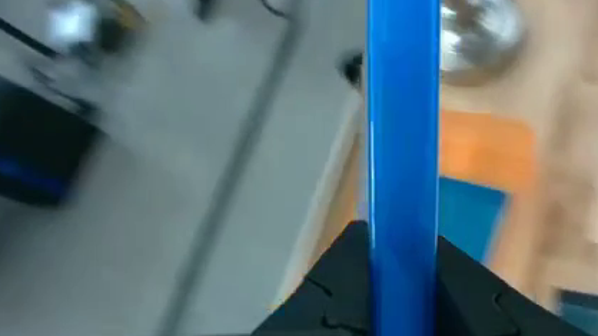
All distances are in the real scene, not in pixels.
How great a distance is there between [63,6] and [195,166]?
1916mm

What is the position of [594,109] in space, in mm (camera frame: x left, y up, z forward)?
(-313, 62, 454)

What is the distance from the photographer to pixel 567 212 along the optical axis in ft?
1.417

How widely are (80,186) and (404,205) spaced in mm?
2761

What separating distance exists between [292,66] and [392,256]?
2.094 m

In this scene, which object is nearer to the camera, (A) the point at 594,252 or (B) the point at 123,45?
(A) the point at 594,252

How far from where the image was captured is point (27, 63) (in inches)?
130.21

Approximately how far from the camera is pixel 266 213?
5.975ft

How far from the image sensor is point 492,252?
458 mm

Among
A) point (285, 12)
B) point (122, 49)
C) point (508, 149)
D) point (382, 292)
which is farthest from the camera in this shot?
point (122, 49)

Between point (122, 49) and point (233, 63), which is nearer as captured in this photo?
point (233, 63)

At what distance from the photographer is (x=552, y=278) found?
416mm

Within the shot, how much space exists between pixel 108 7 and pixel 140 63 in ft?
1.820

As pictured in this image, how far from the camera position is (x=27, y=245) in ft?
8.547

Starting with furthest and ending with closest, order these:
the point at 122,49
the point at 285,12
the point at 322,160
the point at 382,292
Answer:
the point at 122,49 → the point at 285,12 → the point at 322,160 → the point at 382,292

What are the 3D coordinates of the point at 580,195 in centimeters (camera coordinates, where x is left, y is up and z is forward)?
(-28.1, -2.7, 43.1)

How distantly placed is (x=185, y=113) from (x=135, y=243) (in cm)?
66.5

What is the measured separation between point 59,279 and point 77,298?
0.196 metres

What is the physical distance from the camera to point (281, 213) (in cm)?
178.1

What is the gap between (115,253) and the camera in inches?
86.95

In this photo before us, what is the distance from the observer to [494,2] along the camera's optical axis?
53.7 centimetres

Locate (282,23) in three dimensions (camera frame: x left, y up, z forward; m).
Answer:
(0.073, 0.706, 2.282)

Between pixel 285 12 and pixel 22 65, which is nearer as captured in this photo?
pixel 285 12
